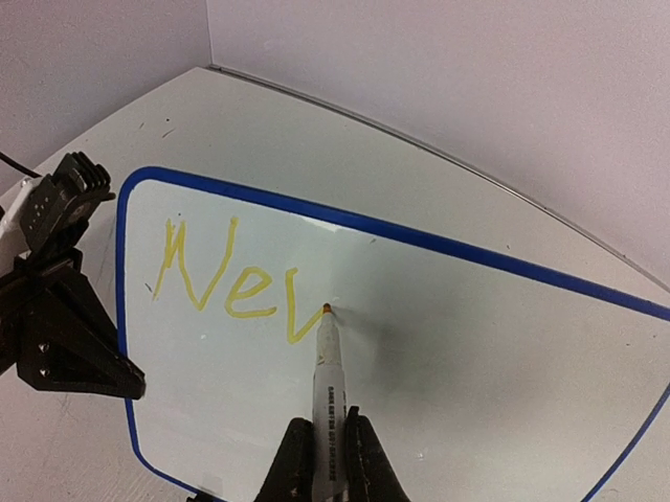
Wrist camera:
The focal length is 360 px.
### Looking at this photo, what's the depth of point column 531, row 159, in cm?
43.3 centimeters

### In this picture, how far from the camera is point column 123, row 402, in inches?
10.2 inches

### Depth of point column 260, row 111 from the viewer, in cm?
52.2 centimeters

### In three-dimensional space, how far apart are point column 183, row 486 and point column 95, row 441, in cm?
10.1 centimeters

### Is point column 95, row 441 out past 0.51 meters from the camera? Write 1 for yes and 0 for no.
0

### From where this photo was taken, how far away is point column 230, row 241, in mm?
142 millimeters

